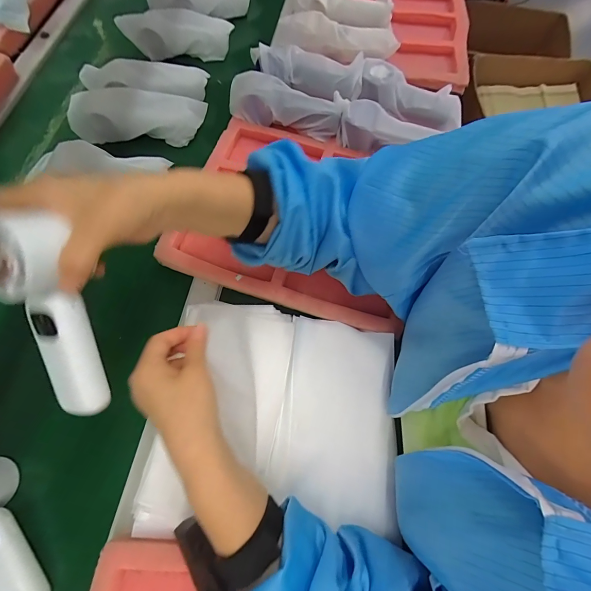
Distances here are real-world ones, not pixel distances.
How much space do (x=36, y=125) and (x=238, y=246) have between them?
0.654 metres

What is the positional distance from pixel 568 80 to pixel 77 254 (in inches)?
55.35

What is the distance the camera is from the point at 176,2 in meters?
0.588

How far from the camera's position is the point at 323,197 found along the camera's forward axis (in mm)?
322

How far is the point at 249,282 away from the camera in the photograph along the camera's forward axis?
0.404 m

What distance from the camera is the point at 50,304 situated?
0.221m

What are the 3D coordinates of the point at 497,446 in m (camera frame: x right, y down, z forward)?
(0.146, 0.109, 0.229)

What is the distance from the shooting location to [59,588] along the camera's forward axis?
30.8 cm

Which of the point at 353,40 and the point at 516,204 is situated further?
the point at 353,40

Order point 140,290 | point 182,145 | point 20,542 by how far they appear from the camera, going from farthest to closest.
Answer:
point 182,145 > point 140,290 > point 20,542

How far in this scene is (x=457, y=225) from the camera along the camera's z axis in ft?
0.752

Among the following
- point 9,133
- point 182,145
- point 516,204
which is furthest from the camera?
point 9,133

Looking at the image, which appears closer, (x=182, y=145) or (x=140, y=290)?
(x=140, y=290)

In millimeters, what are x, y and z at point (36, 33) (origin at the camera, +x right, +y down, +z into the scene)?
(-473, -478, 581)

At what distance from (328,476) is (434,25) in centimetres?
82.3

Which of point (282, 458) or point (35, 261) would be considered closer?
point (35, 261)

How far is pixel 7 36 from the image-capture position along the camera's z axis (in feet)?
1.803

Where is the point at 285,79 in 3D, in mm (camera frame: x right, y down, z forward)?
(-16, -337, 502)

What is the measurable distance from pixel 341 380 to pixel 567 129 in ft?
0.948

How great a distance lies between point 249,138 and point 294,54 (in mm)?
136

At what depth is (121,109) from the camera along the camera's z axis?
1.563 ft

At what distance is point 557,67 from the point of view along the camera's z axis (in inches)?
38.98

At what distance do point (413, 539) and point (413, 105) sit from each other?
54.7 centimetres
